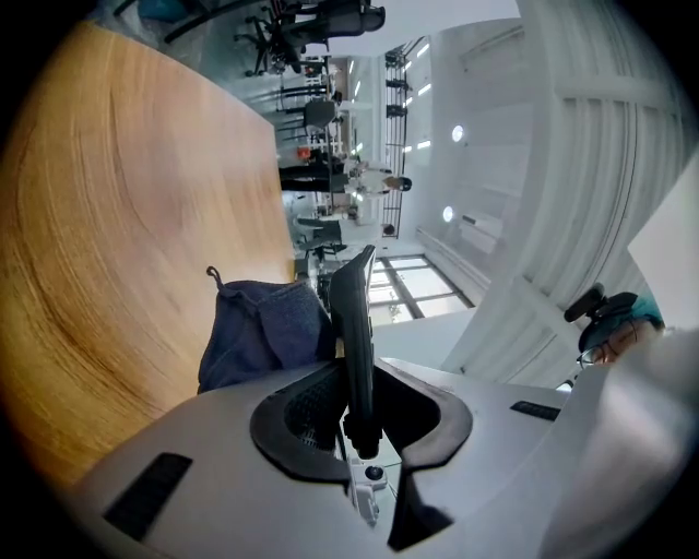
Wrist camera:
What's the range from the camera to the point at (288,266) (feet)? Answer: Estimated at 2.7 ft.
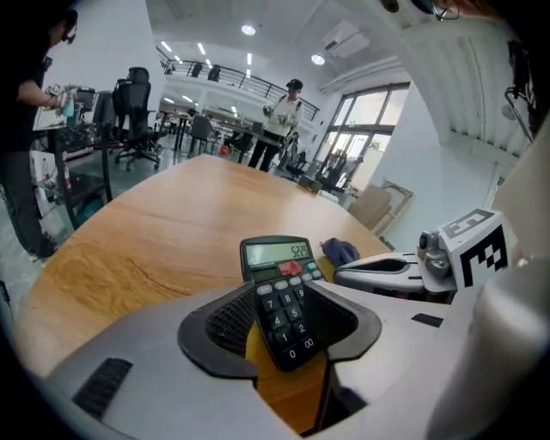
What's the range from the camera to the point at (225,230) (feet)? Answer: Estimated at 0.7 ft.
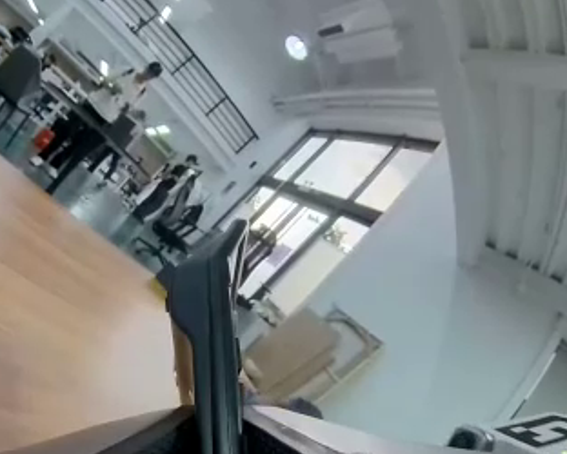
What's the range from the camera to the point at (426,318) (feet)? Answer: Estimated at 8.6 ft.
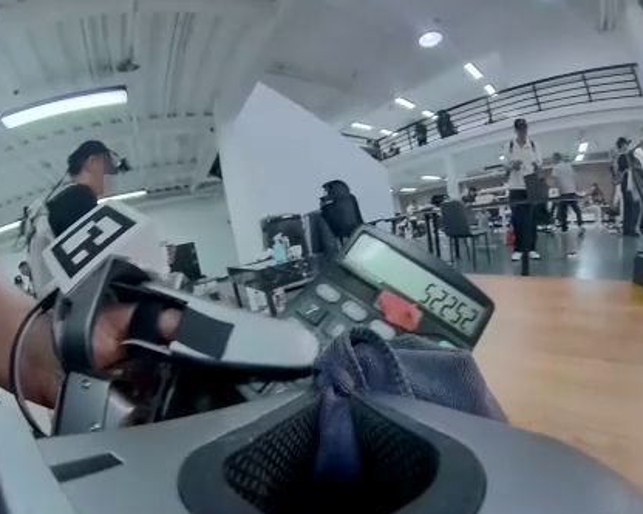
What's the range from the camera to the calculator at (393,295) (feet)? Answer: Estimated at 0.5 ft.
